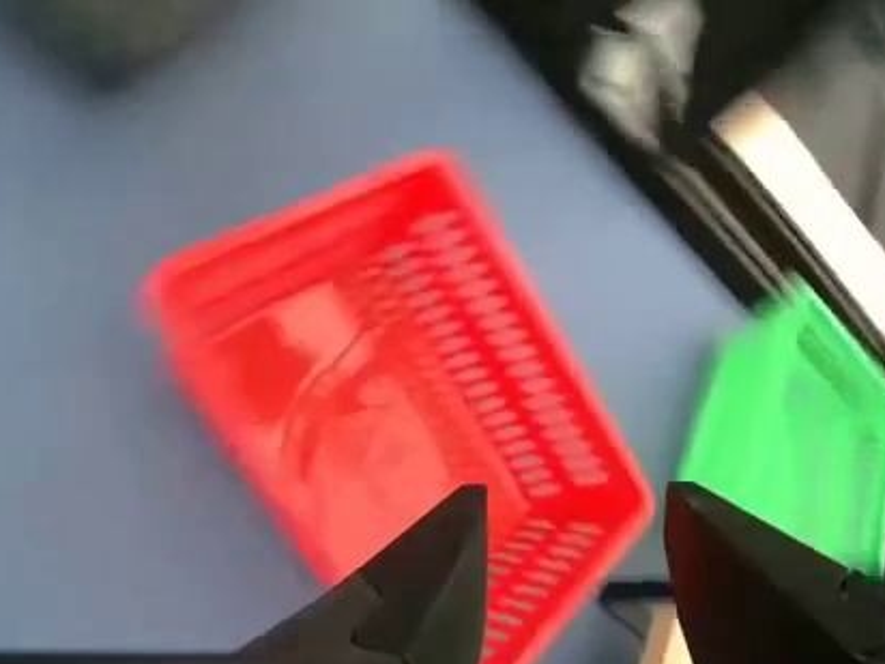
(1) which direction does the red basket at (379, 368) need to be dragged to reach the green basket at (798, 432), right or left?
Solution: right
(2) Quick one: is the red basket at (379, 368) farther from the lens than the green basket at (798, 432), or closer?
Solution: closer
